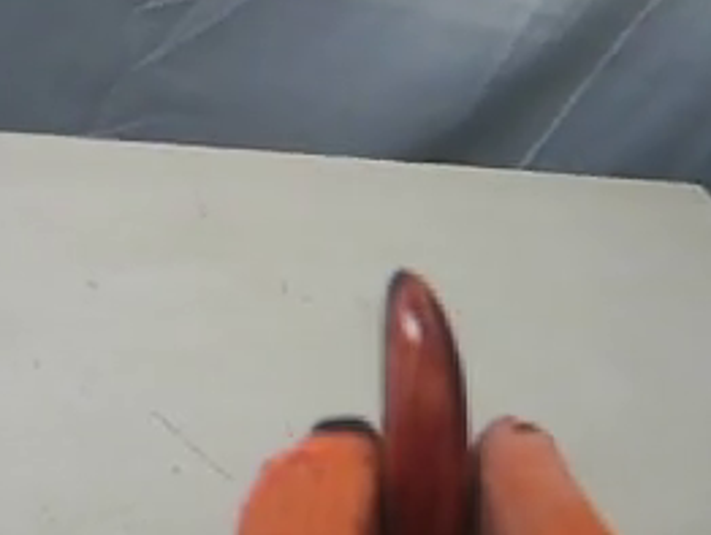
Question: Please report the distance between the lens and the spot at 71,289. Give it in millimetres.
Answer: 419mm

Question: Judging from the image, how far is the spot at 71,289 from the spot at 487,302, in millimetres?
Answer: 197mm

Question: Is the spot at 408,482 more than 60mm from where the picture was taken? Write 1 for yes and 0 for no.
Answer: 1

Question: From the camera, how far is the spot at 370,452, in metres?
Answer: 0.109m

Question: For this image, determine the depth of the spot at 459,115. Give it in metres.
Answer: 0.771m

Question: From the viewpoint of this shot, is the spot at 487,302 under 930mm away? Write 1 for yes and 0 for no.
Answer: 1

